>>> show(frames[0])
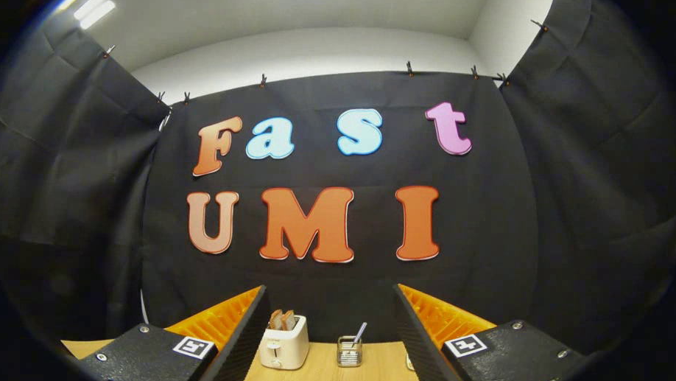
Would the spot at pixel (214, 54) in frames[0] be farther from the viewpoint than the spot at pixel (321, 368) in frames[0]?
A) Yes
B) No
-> A
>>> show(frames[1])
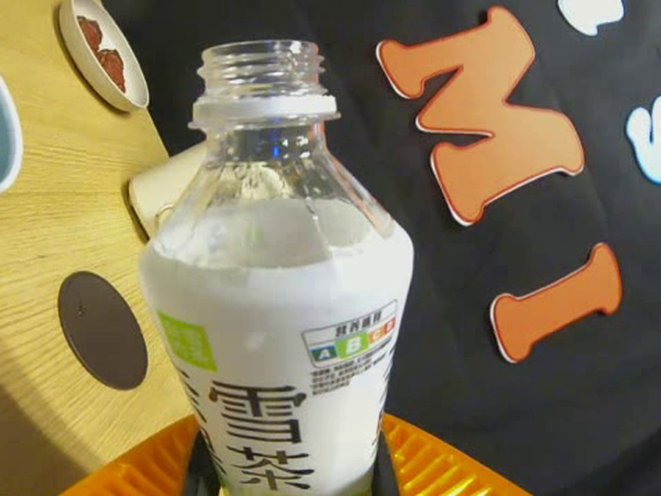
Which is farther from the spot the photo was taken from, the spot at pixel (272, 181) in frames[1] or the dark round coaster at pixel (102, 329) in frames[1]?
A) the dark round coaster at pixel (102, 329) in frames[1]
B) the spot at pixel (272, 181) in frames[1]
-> A
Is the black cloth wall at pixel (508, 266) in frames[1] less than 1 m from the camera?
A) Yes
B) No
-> A
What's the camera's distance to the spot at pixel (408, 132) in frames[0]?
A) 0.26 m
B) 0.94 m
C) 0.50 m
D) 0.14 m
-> B
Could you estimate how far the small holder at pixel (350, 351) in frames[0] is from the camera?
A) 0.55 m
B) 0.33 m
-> A
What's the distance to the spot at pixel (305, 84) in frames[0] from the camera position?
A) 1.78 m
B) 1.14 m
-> B
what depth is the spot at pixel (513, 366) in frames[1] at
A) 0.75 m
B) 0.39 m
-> A
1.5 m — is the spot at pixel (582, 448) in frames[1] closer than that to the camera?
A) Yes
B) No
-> A
